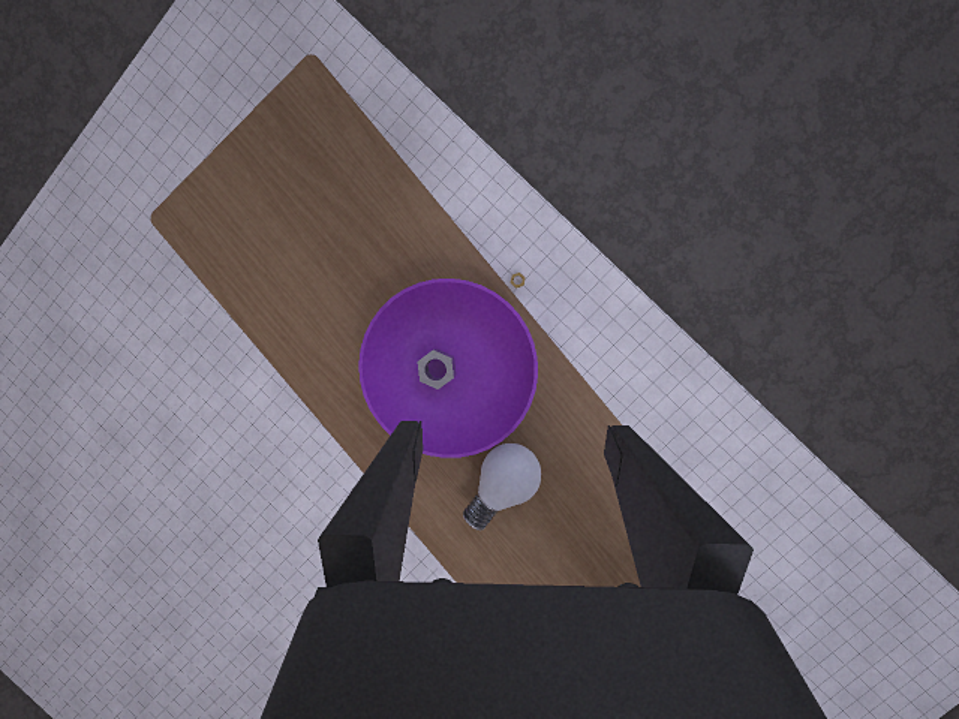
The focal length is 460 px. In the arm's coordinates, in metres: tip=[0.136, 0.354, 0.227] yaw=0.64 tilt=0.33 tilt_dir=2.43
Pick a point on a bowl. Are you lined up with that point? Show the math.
Bowl: at (478, 360)
Going straight down, the gripper lands at: (518, 356)
Gap right in the picture ≈ -0.037 m
Gap up in the picture ≈ -0.006 m
Picture right, in the arm's axes = (cos(yaw), sin(yaw)) = (cos(0.64), sin(0.64)) = (0.802, 0.597)
Picture up, in the arm's axes = (-sin(yaw), cos(yaw)) = (-0.597, 0.802)
Move = gap right × picture right + gap up × picture up = -0.037 × (0.802, 0.597) + (-0.006) × (-0.597, 0.802) = (-0.026, -0.027) m
Goal = tip + move = (0.136, 0.354) + (-0.026, -0.027) = (0.110, 0.327) m
Length of the move = √((-0.026)² + (-0.027)²) = 0.037 m
Lined up (within 0.02 m)? 0.037 ≥ 0.02, so no
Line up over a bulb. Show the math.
Bulb: at (504, 483)
Going straight down, the gripper lands at: (518, 356)
Gap right in the picture ≈ -0.009 m
Gap up in the picture ≈ -0.106 m
Picture right, in the arm's axes = (cos(yaw), sin(yaw)) = (cos(0.64), sin(0.64)) = (0.802, 0.597)
Picture up, in the arm's axes = (-sin(yaw), cos(yaw)) = (-0.597, 0.802)
Move = gap right × picture right + gap up × picture up = -0.009 × (0.802, 0.597) + (-0.106) × (-0.597, 0.802) = (0.056, -0.090) m
Goal = tip + move = (0.136, 0.354) + (0.056, -0.090) = (0.192, 0.264) m
Length of the move = √(0.056² + (-0.090)²) = 0.106 m
Lined up before the move (within 0.02 m)? 0.106 ≥ 0.02, so no
